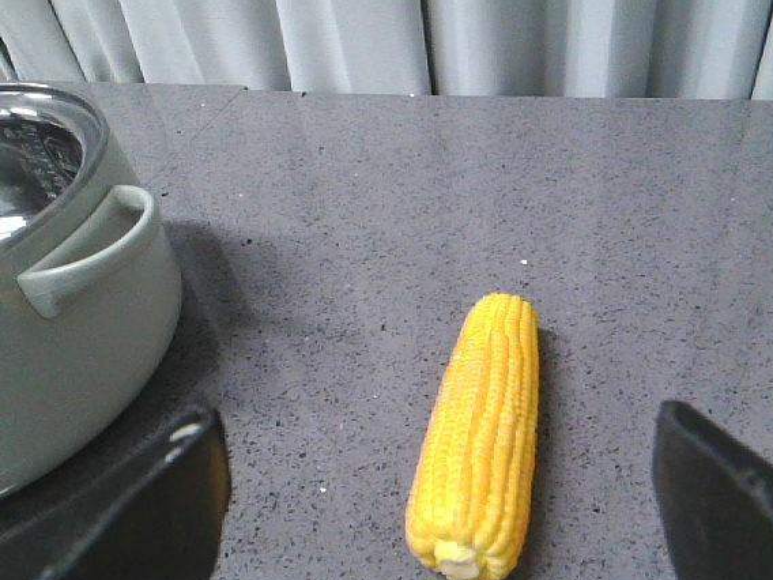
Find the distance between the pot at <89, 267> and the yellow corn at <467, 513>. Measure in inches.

7.5

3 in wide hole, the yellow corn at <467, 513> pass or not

Yep

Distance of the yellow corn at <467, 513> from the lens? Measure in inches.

10.4

